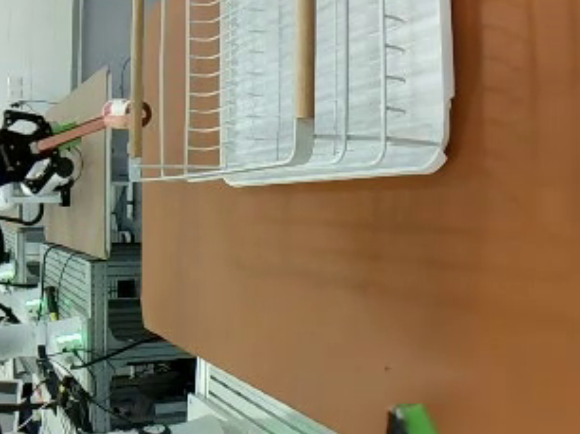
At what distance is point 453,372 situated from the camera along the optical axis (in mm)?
538

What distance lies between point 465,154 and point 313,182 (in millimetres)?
227

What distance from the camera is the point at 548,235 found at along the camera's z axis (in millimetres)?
460

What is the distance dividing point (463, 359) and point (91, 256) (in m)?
1.703

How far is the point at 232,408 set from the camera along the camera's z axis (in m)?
1.107

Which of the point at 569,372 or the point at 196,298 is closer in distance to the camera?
the point at 569,372

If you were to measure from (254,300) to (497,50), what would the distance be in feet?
1.525

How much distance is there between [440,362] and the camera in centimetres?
55.5

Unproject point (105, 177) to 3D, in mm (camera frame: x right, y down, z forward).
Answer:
(-531, -119, 1932)

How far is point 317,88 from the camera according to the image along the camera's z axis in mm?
714

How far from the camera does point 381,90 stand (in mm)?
566

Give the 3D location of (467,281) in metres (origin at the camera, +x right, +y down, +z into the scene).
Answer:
(0.141, 0.049, 0.530)

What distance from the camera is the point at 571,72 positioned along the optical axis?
1.439 feet

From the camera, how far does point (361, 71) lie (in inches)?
25.48

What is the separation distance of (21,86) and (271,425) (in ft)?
12.156

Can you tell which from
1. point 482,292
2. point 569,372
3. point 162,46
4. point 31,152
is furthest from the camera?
point 162,46

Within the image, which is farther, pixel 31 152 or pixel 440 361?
pixel 31 152

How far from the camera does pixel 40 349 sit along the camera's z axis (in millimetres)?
2189

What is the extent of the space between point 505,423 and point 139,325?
5.799 feet

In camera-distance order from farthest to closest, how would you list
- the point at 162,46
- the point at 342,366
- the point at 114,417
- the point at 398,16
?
the point at 114,417 > the point at 162,46 > the point at 342,366 > the point at 398,16

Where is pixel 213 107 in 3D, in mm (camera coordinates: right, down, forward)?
(-106, -156, 957)

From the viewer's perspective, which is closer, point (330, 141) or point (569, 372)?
point (569, 372)

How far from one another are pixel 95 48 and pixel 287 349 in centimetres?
390.8
